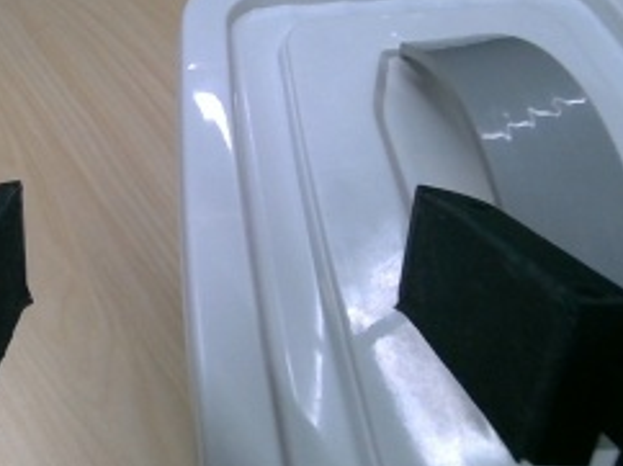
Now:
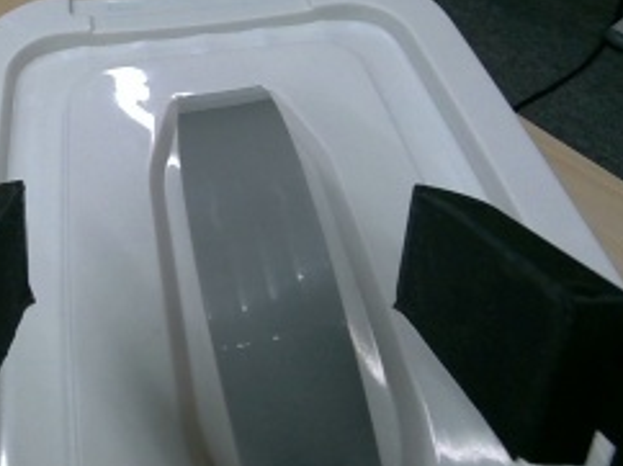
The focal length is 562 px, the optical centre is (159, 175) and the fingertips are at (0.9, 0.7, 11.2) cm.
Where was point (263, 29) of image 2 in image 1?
out of view
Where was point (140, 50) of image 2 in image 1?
[340, 9]
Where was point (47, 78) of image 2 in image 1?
[258, 30]
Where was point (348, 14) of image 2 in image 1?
out of view
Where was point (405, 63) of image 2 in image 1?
[599, 28]
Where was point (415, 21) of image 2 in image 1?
out of view
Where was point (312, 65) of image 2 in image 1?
[511, 25]
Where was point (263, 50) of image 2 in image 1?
[459, 11]
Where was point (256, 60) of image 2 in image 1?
[454, 20]
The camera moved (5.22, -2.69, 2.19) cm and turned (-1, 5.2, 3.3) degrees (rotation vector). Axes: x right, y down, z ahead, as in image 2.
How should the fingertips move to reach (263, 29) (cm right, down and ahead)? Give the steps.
In image 1: out of view, so can't triangulate
Depth ≈ 20.1 cm
Right of the camera = (x − centre x) × depth ÷ focal length = (263 − 159) × 20.1 ÷ 562 = 3.7 cm
Down from the camera = (y − centre y) × depth ÷ focal length = (29 − 175) × 20.1 ÷ 562 = -5.2 cm
From the fingertips = (right, down, depth) − fingertips = (3.7, -5.2, 20.1) − (0.9, 0.7, 11.2) = (2.8, -5.9, 8.9) cm
Between the fingers? no
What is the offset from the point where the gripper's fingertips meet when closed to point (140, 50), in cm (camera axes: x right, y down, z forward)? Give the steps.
In image 1: (340, 9)
Lens distortion: small
Corrected for the turn = (340, 9) rotated by (1, -5.2, -3.3) degrees = (276, -6)
Shift in x = 276 − 140 = 136 px
Pixels from centre = 276 − 159 = 117 px
Depth = (focal length × move right − pixels from centre × move ahead) ÷ shift = (562 × 5.22 − 117 × 2.19) ÷ 136 = (2933.64 − 256.23) ÷ 136 = 2677.41 ÷ 136 = 19.7 cm
Right of the camera = (x − centre x) × depth ÷ focal length = (140 − 159) × 19.7 ÷ 562 = -0.7 cm
Down from the camera = (y − centre y) × depth ÷ focal length = (50 − 175) × 19.7 ÷ 562 = -4.4 cm
From the fingertips = (right, down, depth) − fingertips = (-0.7, -4.4, 19.7) − (0.9, 0.7, 11.2) = (-1.6, -5.1, 8.5) cm
Between the fingers? no
